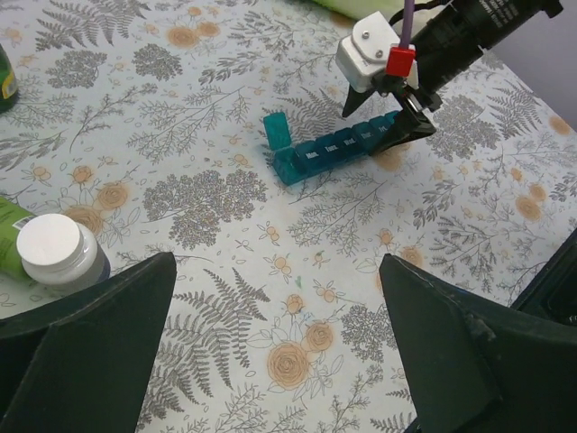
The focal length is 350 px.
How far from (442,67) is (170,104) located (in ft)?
0.97

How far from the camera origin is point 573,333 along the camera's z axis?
6.9 cm

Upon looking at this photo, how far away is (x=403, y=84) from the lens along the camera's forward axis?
31.4cm

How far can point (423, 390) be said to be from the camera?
0.11m

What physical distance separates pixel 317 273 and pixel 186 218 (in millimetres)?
148

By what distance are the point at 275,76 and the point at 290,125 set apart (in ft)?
0.28

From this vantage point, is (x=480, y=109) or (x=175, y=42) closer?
(x=175, y=42)

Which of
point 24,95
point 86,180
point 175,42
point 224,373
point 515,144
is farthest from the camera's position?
point 515,144

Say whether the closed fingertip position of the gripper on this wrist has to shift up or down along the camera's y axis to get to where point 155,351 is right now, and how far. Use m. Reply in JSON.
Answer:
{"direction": "down", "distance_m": 0.030}

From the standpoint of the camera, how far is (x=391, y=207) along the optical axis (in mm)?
434

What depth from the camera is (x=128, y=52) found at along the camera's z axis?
436 mm

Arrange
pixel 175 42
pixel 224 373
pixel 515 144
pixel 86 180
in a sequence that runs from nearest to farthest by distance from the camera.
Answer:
pixel 224 373 → pixel 86 180 → pixel 175 42 → pixel 515 144

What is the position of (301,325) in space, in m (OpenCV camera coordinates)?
(0.020, 0.103, 0.346)

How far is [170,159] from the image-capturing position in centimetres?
38.8

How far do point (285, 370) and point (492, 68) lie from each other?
624 mm

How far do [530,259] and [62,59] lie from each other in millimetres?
629

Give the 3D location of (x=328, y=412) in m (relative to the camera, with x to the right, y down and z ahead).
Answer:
(0.043, 0.175, 0.318)

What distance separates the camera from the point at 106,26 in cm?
44.5

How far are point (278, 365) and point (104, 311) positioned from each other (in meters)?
0.26

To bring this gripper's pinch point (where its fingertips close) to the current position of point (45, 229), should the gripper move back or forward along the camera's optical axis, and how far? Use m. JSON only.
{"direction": "forward", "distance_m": 0.093}

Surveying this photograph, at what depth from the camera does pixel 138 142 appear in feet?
1.27

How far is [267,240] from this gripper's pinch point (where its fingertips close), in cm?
22.6

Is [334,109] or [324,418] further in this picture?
[334,109]

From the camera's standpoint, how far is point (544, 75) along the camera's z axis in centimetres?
62.5

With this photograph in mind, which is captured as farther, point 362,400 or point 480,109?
point 480,109

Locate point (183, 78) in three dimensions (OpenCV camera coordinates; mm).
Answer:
(-123, -177, 440)

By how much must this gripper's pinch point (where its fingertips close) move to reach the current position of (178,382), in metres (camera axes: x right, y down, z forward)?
(-0.087, 0.121, 0.151)
